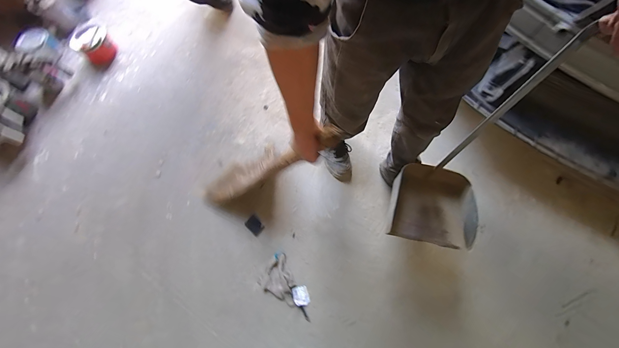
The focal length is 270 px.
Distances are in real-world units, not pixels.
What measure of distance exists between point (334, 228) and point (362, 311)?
321mm

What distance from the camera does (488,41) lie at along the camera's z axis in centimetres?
50.0

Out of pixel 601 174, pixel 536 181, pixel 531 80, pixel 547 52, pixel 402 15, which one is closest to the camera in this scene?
pixel 402 15

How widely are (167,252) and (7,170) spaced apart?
0.82 metres

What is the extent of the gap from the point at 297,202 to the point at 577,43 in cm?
90.4

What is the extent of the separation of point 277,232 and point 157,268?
1.604 ft

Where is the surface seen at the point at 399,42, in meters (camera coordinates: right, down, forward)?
(0.164, -0.239, 0.489)

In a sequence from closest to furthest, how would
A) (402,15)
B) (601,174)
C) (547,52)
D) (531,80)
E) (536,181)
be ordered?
(402,15)
(531,80)
(547,52)
(601,174)
(536,181)

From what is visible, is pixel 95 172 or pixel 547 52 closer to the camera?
pixel 547 52

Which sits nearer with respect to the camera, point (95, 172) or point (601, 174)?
point (601, 174)

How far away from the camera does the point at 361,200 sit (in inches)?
44.79

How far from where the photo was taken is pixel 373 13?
17.27 inches

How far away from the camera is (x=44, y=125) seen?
121.6cm

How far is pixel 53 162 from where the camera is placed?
1168 mm

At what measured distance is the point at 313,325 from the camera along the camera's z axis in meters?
0.99

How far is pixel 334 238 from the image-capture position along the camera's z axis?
109.5 centimetres

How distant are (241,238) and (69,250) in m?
0.68

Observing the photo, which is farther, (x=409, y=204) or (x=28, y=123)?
(x=28, y=123)

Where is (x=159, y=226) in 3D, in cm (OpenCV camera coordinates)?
(-61.4, 21.6, 109.5)

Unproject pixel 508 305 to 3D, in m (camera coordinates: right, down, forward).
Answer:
(0.748, 0.493, 1.006)

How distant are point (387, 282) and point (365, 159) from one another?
1.670ft

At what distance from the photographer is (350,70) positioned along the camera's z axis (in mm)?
552

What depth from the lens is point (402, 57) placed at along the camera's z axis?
1.685ft
